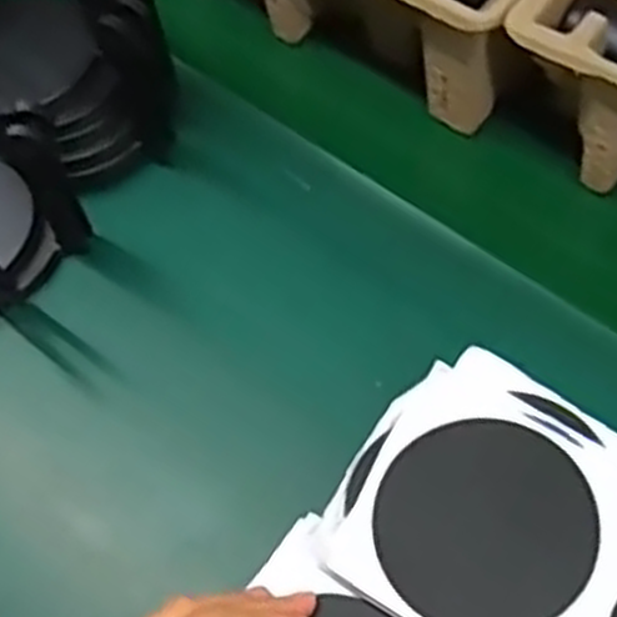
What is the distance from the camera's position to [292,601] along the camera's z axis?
1.415ft

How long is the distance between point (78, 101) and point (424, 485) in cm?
30.3

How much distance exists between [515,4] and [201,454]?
11.46 inches

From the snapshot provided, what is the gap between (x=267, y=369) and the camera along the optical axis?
22.20 inches

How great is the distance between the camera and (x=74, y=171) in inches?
23.21

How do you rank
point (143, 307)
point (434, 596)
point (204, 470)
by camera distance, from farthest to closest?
1. point (143, 307)
2. point (204, 470)
3. point (434, 596)

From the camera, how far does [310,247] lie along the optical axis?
578 mm

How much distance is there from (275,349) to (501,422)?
0.542 feet

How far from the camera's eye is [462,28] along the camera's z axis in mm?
528

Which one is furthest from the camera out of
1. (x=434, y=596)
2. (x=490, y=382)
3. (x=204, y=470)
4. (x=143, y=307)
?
(x=143, y=307)

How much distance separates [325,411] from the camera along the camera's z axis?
541 mm

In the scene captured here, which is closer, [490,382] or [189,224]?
[490,382]

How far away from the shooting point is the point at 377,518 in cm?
43.0

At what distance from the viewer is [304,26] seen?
656mm

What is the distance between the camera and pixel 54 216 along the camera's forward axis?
58.6 centimetres

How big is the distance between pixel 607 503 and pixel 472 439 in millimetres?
64

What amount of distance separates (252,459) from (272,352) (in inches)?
2.58

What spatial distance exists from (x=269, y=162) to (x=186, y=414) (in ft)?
0.510

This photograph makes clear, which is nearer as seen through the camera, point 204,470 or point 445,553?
point 445,553

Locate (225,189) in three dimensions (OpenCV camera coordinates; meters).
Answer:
(-0.049, -0.071, 0.597)

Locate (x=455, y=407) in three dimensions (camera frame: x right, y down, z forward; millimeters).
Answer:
(67, 45, 450)

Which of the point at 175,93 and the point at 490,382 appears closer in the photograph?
the point at 490,382

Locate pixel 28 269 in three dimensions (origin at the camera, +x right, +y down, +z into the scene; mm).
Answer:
(-160, -22, 577)
